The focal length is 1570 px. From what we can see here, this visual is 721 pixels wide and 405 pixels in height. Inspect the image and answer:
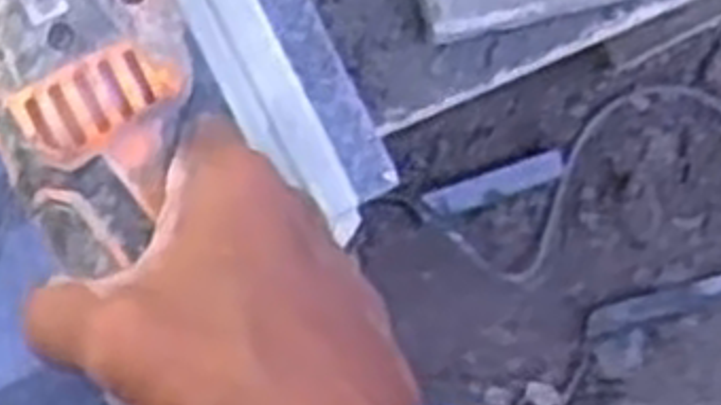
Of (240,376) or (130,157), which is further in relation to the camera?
(130,157)

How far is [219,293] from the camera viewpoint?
417 millimetres

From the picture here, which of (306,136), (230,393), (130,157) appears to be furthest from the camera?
(306,136)

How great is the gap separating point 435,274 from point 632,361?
6.96 inches

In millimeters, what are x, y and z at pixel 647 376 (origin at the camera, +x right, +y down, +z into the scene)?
(234, 141, 1296)

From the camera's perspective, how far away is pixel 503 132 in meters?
1.27

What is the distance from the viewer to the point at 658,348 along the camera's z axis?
1.30m

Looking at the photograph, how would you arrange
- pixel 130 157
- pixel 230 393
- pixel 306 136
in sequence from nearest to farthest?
pixel 230 393, pixel 130 157, pixel 306 136

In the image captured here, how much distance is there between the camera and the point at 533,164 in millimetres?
1286

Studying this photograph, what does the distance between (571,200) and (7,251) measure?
0.86 metres

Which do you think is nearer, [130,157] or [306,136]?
[130,157]

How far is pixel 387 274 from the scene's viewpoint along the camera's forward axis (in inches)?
50.16

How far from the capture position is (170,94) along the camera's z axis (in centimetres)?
45.1

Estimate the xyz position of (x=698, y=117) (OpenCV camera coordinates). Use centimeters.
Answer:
(27.9, -7.0, 130.6)

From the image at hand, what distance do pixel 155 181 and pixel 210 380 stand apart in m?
0.07

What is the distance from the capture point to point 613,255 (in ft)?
4.29

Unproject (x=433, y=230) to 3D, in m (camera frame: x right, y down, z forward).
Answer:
(0.059, 0.022, 1.269)

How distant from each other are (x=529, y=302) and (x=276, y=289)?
2.992 ft

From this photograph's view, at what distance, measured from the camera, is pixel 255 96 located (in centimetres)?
51.6

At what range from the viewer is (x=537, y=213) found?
129.6 cm

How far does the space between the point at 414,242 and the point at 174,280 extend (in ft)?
2.81

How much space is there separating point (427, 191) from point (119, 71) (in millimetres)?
849

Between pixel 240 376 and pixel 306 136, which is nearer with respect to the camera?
pixel 240 376
